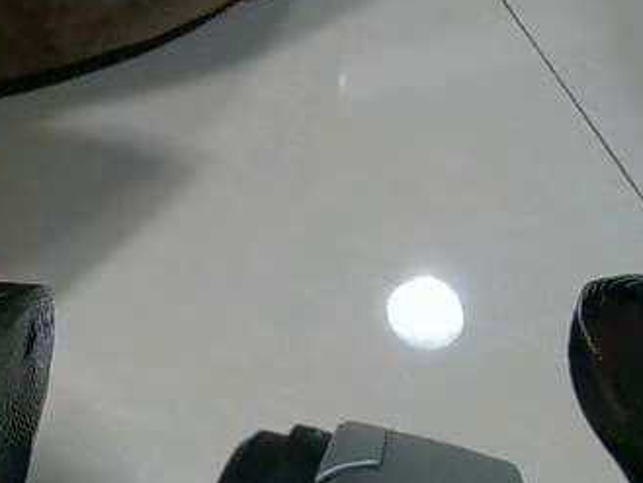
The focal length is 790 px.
Q: Which is more close to camera, the spot at pixel (258, 155) or the spot at pixel (153, 298)? Tell me briefly.
A: The spot at pixel (153, 298) is in front.
Q: What is the depth value of the spot at pixel (141, 315) (cm)? Round it. Tell me briefly.
A: The camera is 54 centimetres from the spot at pixel (141, 315).
Q: Q: distance between the spot at pixel (370, 235) and the spot at pixel (141, 315) (cm)? Round it. Tell me briefly.
A: Looks like 18 centimetres.
Q: What is the distance between the camera and the spot at pixel (305, 399) (cm)? Round it. Tell me briefly.
A: The camera is 52 centimetres from the spot at pixel (305, 399).
